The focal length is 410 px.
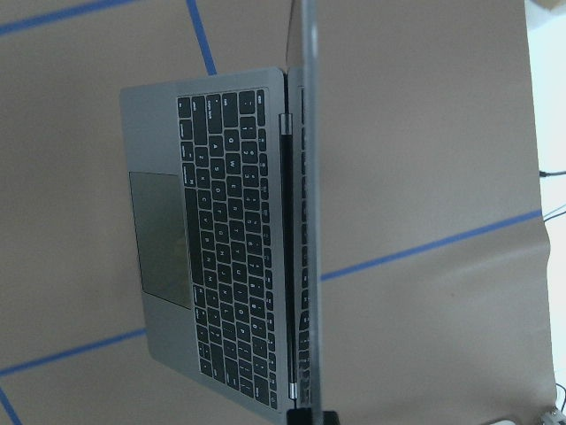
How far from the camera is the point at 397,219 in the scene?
0.544 meters

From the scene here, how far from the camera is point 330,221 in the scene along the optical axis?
535 millimetres

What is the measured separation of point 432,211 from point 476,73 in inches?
7.03

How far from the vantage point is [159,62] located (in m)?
0.463

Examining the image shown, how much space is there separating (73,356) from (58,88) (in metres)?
0.335

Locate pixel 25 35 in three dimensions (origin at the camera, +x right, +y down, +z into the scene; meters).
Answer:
(-0.279, -0.193, 0.441)

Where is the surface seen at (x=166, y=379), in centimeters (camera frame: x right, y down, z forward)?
(-15.7, 22.3, 55.3)

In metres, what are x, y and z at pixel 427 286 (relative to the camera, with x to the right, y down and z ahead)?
(0.201, 0.100, 0.570)

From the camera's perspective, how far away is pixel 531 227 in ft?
1.862

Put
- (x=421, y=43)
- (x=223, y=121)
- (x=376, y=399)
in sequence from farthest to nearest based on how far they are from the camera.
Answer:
(x=376, y=399) → (x=421, y=43) → (x=223, y=121)

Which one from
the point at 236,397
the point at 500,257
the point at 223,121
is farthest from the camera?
the point at 500,257

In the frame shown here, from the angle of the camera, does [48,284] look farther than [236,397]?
Yes

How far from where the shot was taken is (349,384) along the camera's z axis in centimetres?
59.6

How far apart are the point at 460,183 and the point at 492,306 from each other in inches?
7.60

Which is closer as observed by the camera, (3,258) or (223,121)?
(223,121)

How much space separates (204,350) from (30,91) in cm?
34.6

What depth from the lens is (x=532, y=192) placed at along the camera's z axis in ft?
1.820

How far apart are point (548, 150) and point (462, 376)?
350 millimetres

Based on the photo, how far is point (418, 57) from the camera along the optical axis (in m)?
0.491

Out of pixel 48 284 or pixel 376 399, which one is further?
pixel 376 399

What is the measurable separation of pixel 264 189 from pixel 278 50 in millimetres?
254

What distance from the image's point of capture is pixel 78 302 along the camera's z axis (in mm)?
531

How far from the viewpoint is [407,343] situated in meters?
0.589
